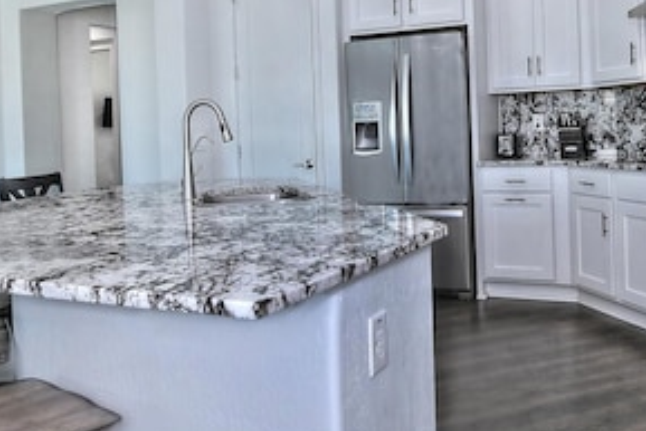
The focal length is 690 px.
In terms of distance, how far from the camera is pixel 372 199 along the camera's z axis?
4.75 m

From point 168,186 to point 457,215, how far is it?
1.92 m

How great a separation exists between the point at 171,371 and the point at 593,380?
85.5 inches

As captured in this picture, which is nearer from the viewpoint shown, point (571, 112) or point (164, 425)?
point (164, 425)

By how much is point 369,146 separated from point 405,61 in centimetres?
63

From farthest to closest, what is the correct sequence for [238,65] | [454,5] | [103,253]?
[238,65]
[454,5]
[103,253]

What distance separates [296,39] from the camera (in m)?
4.94

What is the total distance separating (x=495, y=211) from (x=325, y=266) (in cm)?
334

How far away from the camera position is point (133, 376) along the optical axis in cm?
157

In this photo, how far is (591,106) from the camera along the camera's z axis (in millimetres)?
4458

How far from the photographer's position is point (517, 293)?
449cm

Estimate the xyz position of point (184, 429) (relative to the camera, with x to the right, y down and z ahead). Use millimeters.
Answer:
(-263, 416, 1516)

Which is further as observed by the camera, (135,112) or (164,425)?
(135,112)

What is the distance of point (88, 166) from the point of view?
7822 millimetres

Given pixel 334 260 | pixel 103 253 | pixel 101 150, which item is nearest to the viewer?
pixel 334 260

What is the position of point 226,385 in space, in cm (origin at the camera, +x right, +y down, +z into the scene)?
(-18, 32, 145)

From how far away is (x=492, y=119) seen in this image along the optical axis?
474 cm

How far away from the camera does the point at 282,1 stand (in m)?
4.94

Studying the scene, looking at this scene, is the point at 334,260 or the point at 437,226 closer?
the point at 334,260

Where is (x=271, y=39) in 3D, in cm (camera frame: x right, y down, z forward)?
(-36, -130, 505)

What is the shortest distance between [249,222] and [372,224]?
1.30 ft

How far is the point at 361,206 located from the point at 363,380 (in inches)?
31.1

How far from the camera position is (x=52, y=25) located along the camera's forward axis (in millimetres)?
6959
